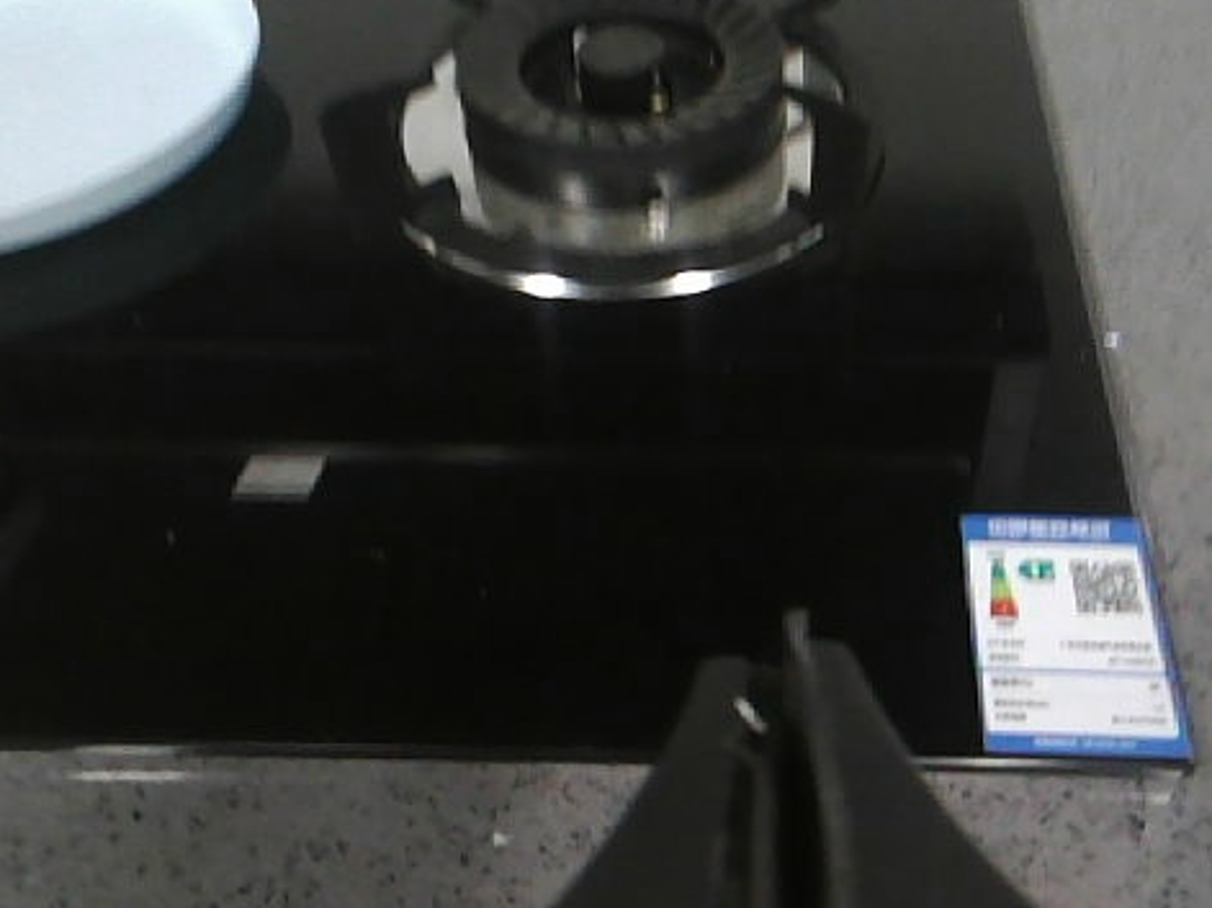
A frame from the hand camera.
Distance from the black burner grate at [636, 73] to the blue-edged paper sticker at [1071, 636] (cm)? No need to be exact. 23cm.
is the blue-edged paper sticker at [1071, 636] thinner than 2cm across No.
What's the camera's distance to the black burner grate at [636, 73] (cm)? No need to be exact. 41cm.
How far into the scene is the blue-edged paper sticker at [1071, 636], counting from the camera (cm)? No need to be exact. 30cm.
